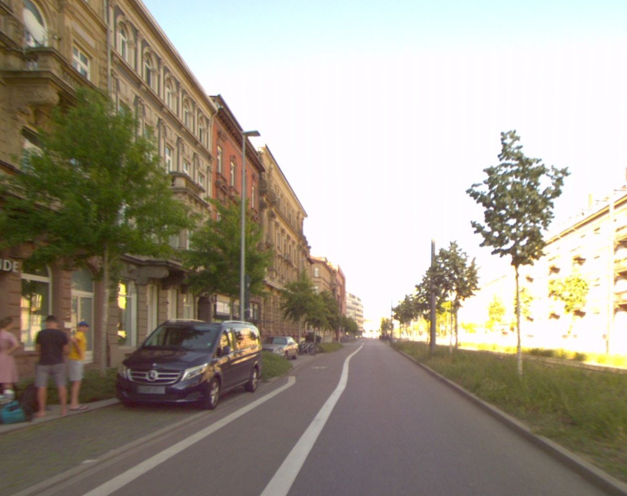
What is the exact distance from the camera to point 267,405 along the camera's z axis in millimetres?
11030

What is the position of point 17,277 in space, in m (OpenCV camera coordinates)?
(-8.89, 1.06, 15.61)

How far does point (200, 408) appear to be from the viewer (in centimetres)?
912

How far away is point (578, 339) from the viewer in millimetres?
29197

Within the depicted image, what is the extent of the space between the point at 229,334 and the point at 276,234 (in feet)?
135

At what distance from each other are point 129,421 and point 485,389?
302 inches

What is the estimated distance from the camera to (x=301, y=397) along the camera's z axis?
483 inches

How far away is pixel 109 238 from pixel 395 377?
10011 millimetres

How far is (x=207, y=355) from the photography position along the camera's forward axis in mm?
10112

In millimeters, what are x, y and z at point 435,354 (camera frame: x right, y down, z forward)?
(6030, 5107, 21638)

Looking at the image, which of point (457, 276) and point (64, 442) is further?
point (457, 276)

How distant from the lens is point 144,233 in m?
12.2

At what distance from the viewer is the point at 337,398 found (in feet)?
38.5

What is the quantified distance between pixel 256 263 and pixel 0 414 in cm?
1346

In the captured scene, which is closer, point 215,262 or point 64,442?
point 64,442

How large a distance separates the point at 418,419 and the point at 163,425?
4.75m

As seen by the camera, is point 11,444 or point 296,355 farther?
point 296,355

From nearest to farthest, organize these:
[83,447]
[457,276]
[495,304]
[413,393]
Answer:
[83,447] → [413,393] → [457,276] → [495,304]

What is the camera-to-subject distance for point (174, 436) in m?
7.79

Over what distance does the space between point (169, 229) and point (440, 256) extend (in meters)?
12.7

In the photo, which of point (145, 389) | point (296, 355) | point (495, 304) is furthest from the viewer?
point (495, 304)

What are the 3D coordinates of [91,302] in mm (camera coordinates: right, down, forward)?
(-8651, 2308, 19721)

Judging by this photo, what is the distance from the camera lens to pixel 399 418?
27.7 feet
